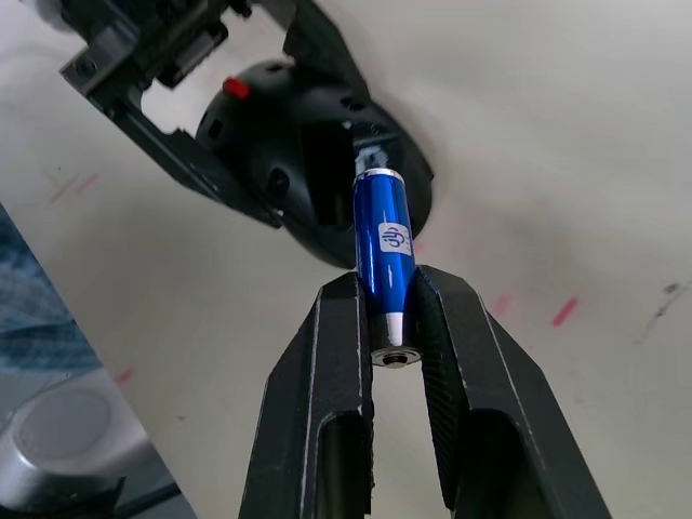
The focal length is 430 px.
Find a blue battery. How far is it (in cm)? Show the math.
Position in the image: (385, 258)
Edges: (358, 270), (414, 264)
Apparent size = √((414 - 358)² + (270 - 264)²) = 56 px
Physical size ≈ 1.3 cm
Depth = focal length × physical size / apparent size = 430 × 1.3 / 56 = 10.0 cm
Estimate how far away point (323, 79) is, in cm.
16.6
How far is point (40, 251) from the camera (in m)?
0.214
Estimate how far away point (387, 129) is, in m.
0.153
